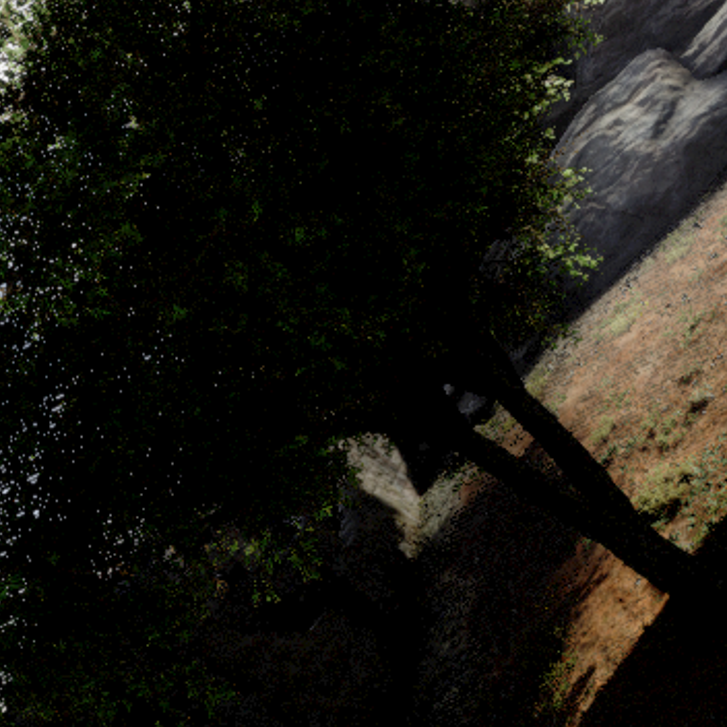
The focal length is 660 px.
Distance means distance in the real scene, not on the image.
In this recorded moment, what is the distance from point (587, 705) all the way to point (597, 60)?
1919cm

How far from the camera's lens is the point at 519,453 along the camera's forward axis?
53.4 ft

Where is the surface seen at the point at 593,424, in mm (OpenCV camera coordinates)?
(4467, 1321, 13979)

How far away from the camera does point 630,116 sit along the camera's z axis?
19.6 m

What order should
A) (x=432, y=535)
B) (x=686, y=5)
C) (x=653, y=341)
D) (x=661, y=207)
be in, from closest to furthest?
(x=653, y=341)
(x=432, y=535)
(x=661, y=207)
(x=686, y=5)

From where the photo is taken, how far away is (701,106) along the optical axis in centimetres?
1802

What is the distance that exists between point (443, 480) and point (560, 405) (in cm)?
523

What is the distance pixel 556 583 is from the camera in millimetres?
10864

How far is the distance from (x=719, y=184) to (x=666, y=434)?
8713 millimetres

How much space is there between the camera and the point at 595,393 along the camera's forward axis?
15.0 meters

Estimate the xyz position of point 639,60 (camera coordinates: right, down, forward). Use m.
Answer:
(7.20, -7.99, 20.04)

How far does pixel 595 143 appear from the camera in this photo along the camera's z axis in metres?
20.3

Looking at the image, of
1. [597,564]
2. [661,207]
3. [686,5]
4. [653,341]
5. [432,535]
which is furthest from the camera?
[686,5]

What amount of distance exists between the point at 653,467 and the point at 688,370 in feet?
7.11

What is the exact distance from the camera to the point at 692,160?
18023 millimetres

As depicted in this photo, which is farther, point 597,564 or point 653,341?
point 653,341

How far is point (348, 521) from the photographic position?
1773cm

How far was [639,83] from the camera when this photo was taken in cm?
1983

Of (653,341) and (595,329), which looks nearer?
(653,341)

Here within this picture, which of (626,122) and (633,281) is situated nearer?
(633,281)

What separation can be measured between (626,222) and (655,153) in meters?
1.72

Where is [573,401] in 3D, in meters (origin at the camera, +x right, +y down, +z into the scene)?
(4.58, 0.98, 15.75)

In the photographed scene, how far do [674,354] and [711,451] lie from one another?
3.51 m
